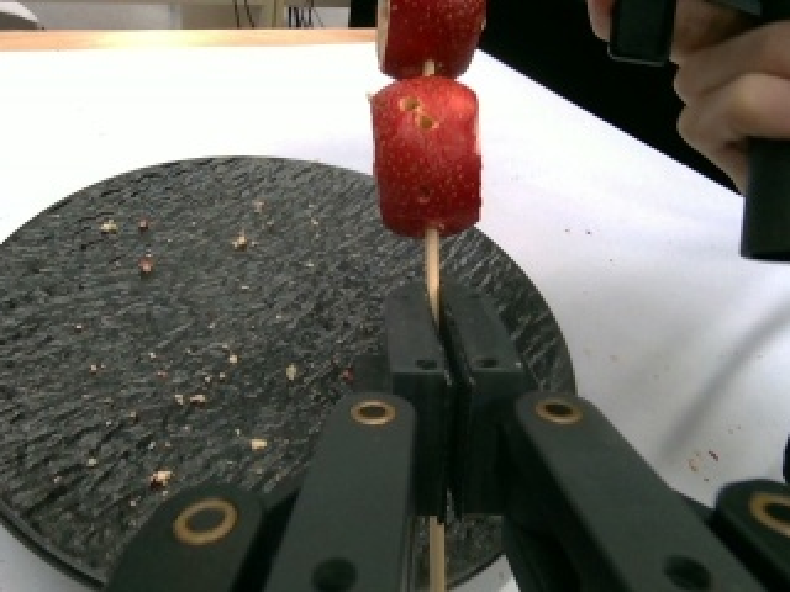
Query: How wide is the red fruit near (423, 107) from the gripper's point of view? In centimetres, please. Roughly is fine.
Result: Around 2cm, I'd say.
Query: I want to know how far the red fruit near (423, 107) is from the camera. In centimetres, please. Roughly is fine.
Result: 9cm from the camera.
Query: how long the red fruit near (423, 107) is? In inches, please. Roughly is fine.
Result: 1in end to end.
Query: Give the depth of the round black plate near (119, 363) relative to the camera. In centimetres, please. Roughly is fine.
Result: I'd estimate 17cm.
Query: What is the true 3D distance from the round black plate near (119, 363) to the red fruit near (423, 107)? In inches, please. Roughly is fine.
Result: Straight line: 5in.
